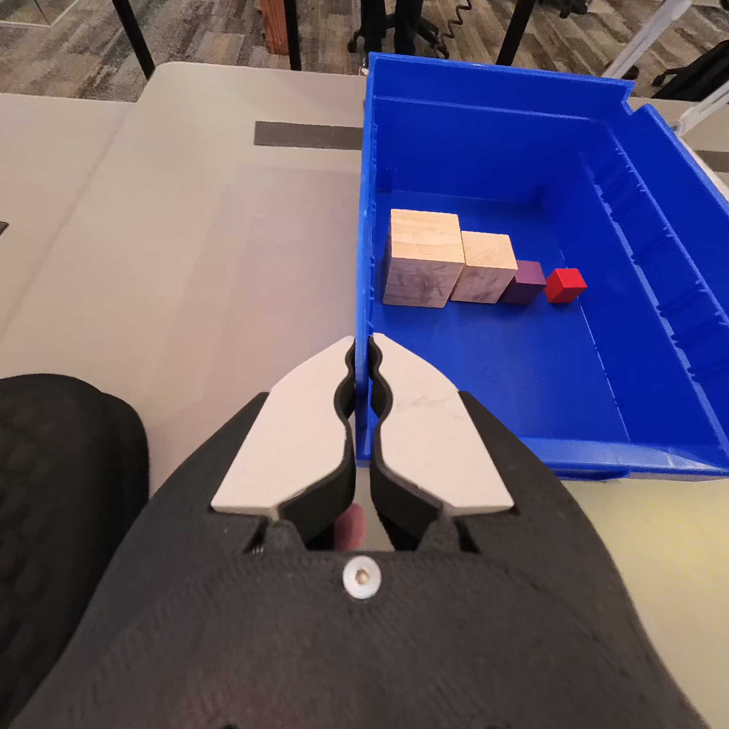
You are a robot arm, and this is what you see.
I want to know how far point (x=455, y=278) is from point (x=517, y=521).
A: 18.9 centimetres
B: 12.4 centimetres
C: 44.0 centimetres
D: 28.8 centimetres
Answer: A
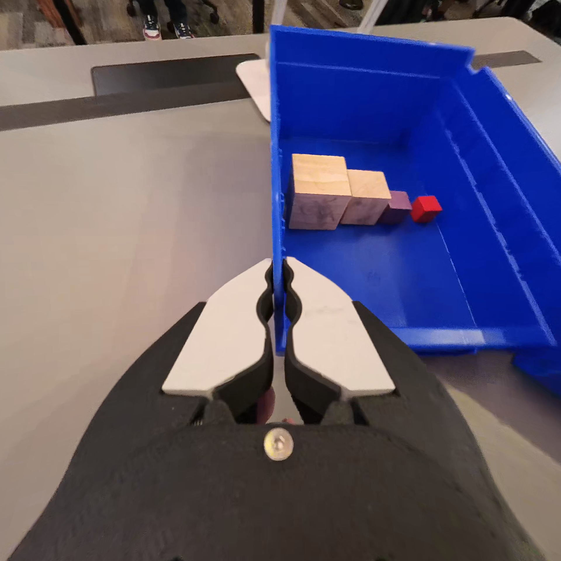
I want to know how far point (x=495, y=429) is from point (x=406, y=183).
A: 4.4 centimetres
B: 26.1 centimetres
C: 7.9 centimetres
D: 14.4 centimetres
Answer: B
